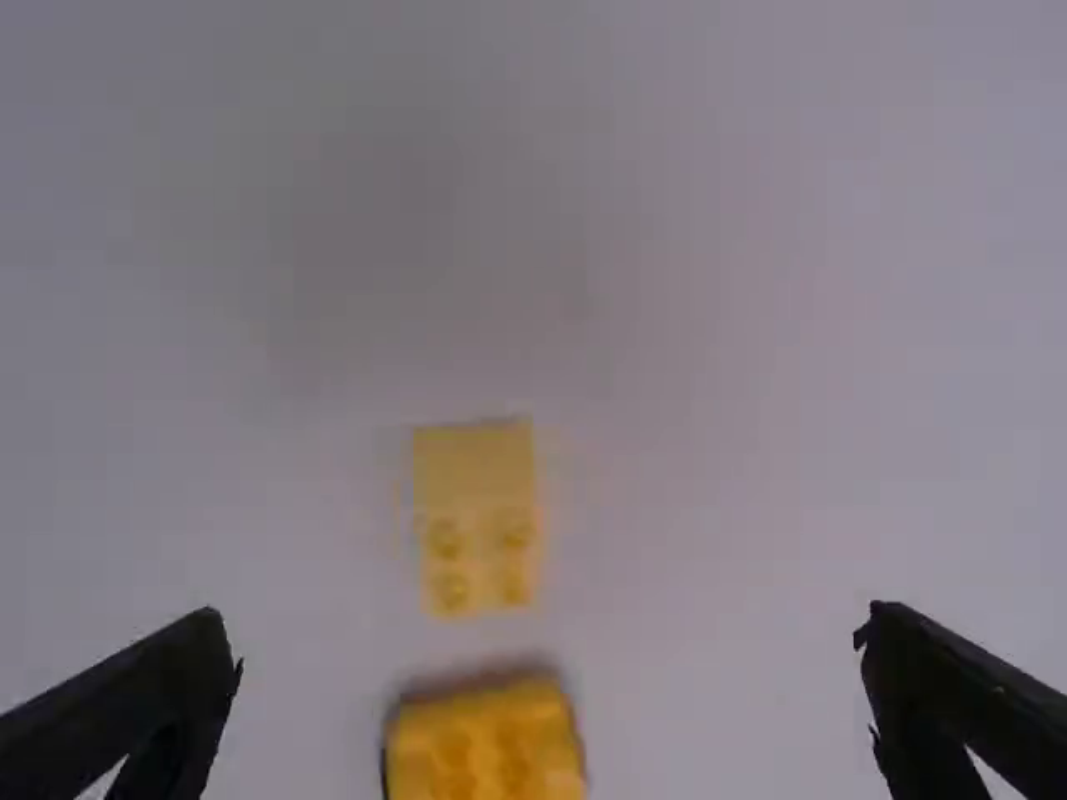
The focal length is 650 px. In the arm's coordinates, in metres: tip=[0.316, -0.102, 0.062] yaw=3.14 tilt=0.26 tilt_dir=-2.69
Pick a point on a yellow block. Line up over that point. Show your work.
Yellow block: pixel (475, 519)
Spot straight below the gripper: (474, 427)
Offset right in the picture ≈ -0.003 m
Offset up in the picture ≈ -0.019 m
Picture right, in the arm's axes = (cos(yaw), sin(yaw)) = (cos(3.14), sin(3.14)) = (-1.000, 0.002)
Picture up, in the arm's axes = (-sin(yaw), cos(yaw)) = (-0.002, -1.000)
Move = offset right × picture right + offset up × picture up = -0.003 × (-1.000, 0.002) + (-0.019) × (-0.002, -1.000) = (0.003, 0.019) m
New position = tip + move = (0.316, -0.102) + (0.003, 0.019) = (0.319, -0.083) m
Length of the move = √(0.003² + 0.019²) = 0.019 m
Lined up before moving (within 0.02 m)? 0.019 < 0.02, so yes
